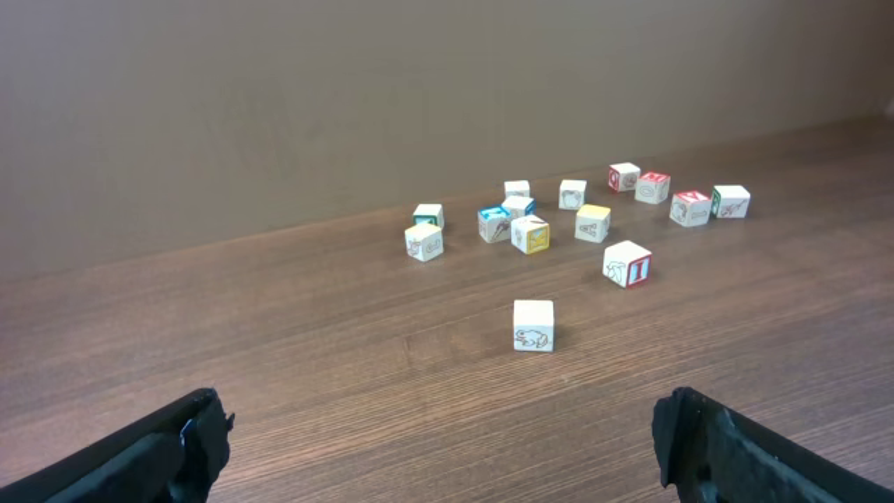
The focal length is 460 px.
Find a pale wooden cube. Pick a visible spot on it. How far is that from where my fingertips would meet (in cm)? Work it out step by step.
Where the fingertips would meet: at (444, 413), depth ≈ 9.5 cm
Pale wooden cube: at (532, 312), depth ≈ 35.9 cm
Ahead = object depth - fingertip depth = 35.9 - 9.5 = 26.4 cm
Right of the fingertips ≈ 6.7 cm
Down from the fingertips ≈ 1.3 cm
Distance = √(ahead² + right² + down²) = √(26.4² + 6.7² + 1.3²) = 27.3 cm
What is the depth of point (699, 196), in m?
0.52
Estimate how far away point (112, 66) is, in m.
0.48
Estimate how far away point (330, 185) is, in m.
0.60
